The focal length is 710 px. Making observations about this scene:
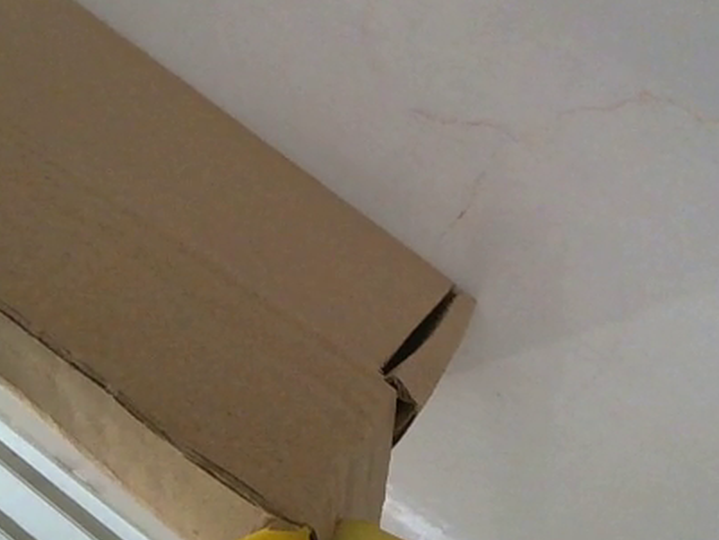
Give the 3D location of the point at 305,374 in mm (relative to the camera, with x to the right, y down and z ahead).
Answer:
(-9, 18, 118)

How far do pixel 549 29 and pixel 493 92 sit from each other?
0.096 feet

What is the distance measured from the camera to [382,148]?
279 mm

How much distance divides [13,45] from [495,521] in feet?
0.771

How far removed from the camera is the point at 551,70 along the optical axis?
26.6cm

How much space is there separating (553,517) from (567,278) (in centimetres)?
9.2

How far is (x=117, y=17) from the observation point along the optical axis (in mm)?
299

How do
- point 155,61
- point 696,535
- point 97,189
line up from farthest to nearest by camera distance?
point 155,61 → point 696,535 → point 97,189

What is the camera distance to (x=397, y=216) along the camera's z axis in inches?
10.98

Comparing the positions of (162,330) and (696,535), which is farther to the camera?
(696,535)

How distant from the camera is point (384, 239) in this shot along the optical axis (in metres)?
0.268

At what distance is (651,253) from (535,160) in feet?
0.177

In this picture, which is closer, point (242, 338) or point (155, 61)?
point (242, 338)

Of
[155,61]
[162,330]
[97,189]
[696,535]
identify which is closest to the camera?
[162,330]

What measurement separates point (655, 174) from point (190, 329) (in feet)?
0.673

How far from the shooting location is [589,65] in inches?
10.38

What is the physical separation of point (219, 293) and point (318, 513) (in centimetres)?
5.2

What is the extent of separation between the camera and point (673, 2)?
0.845 ft

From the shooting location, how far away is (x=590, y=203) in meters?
0.265

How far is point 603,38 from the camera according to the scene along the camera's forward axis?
262 mm

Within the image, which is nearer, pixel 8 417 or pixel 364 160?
pixel 364 160

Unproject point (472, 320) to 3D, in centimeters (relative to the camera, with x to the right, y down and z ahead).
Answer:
(4.3, 2.0, 27.5)

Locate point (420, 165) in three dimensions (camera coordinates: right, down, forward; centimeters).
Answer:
(2.3, -4.0, 27.7)
